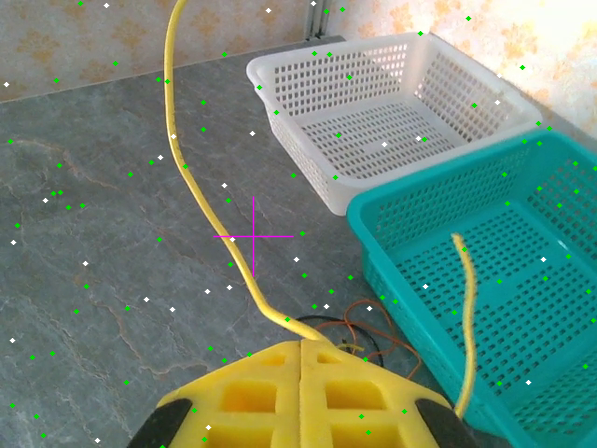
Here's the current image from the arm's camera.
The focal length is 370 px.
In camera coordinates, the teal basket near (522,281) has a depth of 17.5 in.
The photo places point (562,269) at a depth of 18.4 in.
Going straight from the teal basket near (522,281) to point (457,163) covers 6.8 in.
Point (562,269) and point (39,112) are 30.1 in apart.
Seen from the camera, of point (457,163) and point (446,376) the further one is point (457,163).
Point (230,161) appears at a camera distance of 20.5 in.
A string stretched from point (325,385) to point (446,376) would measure 12.0 in.
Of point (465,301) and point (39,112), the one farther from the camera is point (39,112).
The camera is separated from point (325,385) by 2.7 in.
